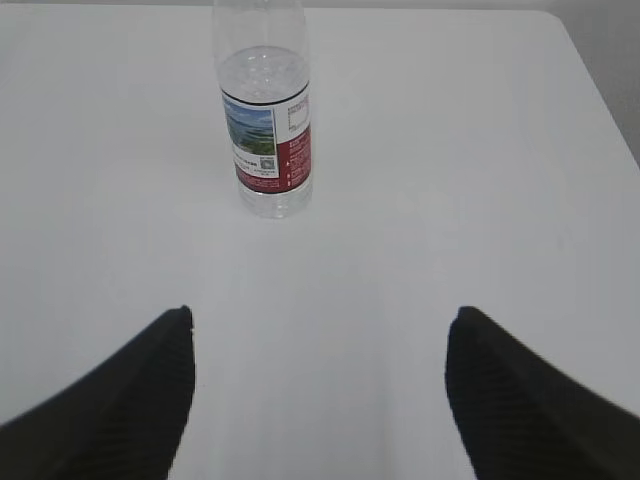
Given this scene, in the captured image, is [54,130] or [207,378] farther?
[54,130]

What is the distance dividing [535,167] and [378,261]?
177 mm

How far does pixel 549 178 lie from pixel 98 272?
36.9 cm

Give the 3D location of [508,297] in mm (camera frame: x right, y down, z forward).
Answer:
(132, 54, 351)

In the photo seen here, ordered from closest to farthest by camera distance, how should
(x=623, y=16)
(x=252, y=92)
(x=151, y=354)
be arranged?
(x=151, y=354) → (x=252, y=92) → (x=623, y=16)

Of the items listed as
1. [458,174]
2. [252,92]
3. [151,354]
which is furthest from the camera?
[458,174]

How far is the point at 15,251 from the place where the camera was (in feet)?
1.178

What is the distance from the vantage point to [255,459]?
0.917ft

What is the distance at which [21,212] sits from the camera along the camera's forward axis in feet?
1.249

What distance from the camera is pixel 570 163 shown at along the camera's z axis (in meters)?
0.437

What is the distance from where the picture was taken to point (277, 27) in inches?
11.03

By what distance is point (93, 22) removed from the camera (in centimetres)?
53.9

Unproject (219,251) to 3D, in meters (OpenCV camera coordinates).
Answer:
(-0.077, 0.022, 0.366)

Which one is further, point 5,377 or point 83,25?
point 83,25

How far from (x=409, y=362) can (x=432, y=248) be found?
0.310 feet

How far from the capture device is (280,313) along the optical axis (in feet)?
1.106

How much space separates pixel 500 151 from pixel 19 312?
399 millimetres

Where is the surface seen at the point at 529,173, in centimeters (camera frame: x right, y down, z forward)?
(18.0, -4.2, 42.8)

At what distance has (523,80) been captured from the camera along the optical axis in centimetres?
50.9

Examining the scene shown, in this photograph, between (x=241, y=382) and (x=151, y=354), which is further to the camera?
(x=241, y=382)

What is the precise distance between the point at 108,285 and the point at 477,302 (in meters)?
0.259

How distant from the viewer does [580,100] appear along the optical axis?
1.617 feet

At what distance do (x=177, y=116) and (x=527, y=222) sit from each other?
12.58 inches
